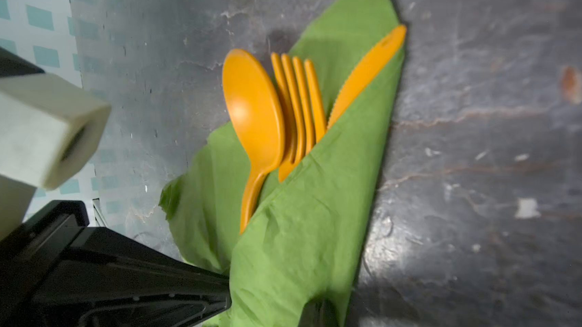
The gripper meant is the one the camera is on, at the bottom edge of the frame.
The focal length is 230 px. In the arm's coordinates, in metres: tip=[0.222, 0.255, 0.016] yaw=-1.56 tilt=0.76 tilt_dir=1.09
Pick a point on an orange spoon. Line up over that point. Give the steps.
Orange spoon: at (253, 108)
Going straight down, the gripper lands at: (326, 311)
Error right in the picture ~ -0.026 m
Error up in the picture ~ 0.080 m
Picture right, in the arm's axes = (cos(yaw), sin(yaw)) = (cos(-1.56), sin(-1.56)) = (0.011, -1.000)
Picture up, in the arm's axes = (-sin(yaw), cos(yaw)) = (1.000, 0.011)
Move = error right * picture right + error up * picture up = -0.026 * (0.011, -1.000) + 0.080 * (1.000, 0.011) = (0.080, 0.027) m
Goal = tip + move = (0.222, 0.255) + (0.080, 0.027) = (0.302, 0.282) m
Distance to move = sqrt(0.080**2 + 0.027**2) = 0.084 m
Lined up before the move (within 0.02 m)? 0.084 >= 0.02, so no
